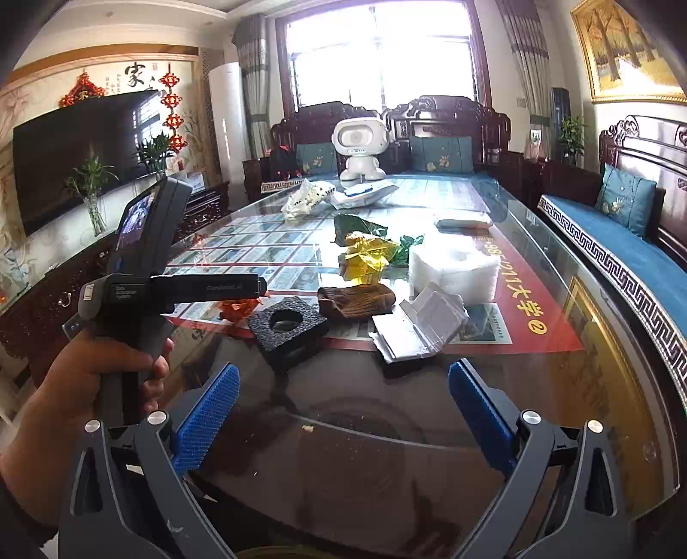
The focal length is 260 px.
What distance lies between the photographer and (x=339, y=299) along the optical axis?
292 millimetres

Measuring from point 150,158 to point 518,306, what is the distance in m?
2.49

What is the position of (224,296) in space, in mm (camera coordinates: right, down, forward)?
(-88, 6, 183)

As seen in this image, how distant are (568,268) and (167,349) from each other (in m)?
0.55

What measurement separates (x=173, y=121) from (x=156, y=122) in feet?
0.66

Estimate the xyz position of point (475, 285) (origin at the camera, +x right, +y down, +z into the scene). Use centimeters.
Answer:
(14.5, -0.4, 26.1)

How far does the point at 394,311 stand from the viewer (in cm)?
28.2

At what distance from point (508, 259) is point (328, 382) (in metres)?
0.34

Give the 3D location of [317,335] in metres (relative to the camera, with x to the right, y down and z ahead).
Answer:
(-0.024, 0.045, 0.250)

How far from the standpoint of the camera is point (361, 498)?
0.12 metres

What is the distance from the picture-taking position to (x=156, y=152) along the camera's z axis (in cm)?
158.3

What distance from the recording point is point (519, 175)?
4.150 feet

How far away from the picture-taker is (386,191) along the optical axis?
70.3 centimetres

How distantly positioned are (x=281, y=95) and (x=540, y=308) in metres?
2.84

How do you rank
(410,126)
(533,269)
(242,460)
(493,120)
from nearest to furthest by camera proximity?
(242,460), (533,269), (493,120), (410,126)

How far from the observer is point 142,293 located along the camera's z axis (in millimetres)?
131

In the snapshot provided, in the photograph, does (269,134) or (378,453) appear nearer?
(378,453)

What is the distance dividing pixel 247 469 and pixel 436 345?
182mm

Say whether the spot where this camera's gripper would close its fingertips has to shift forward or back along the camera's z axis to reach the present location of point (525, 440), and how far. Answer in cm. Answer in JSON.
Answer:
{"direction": "back", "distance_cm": 7.4}

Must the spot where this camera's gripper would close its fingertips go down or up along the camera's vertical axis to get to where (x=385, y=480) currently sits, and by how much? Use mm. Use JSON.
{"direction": "down", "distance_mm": 86}

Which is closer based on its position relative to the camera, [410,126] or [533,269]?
[533,269]

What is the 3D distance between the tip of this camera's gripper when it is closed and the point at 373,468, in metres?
0.08

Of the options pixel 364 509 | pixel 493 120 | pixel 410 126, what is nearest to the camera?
pixel 364 509

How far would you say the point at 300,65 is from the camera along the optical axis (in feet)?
6.37

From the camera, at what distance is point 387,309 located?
0.926 feet

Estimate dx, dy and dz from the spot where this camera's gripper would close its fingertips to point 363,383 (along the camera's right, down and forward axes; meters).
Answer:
(0.016, 0.042, 0.079)

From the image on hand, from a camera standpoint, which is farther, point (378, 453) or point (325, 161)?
point (325, 161)
